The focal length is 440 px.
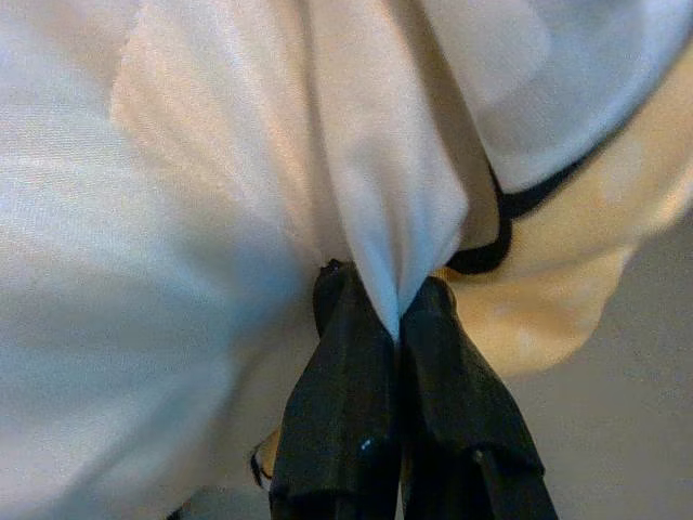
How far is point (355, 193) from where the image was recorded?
0.244ft

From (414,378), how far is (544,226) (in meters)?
0.04

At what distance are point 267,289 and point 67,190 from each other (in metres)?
0.04

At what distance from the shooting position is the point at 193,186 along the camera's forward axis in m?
0.08

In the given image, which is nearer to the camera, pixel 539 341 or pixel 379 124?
pixel 379 124

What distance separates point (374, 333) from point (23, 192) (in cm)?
6.3

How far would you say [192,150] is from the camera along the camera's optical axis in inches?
3.20

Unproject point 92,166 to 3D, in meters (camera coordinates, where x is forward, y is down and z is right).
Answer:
(0.077, -0.017, -0.046)

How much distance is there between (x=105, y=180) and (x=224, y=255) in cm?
2.5

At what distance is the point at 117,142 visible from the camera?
0.258 ft

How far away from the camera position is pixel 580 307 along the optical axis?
0.340 ft

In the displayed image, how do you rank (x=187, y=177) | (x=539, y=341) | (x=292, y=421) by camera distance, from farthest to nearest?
(x=539, y=341) > (x=187, y=177) > (x=292, y=421)

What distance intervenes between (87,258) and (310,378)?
0.05m

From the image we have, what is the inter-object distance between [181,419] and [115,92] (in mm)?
66

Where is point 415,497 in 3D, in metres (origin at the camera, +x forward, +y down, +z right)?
(0.065, 0.035, 0.009)

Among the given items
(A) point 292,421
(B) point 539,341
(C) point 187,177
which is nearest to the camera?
(A) point 292,421

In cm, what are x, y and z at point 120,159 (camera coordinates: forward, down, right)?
(7.9, -1.9, -4.2)

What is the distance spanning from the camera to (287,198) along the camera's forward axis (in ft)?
0.28

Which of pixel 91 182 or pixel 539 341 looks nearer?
pixel 91 182

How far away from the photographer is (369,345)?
0.07 metres

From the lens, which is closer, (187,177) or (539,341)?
(187,177)

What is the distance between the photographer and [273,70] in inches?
3.12

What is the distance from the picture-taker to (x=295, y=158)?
0.08 meters
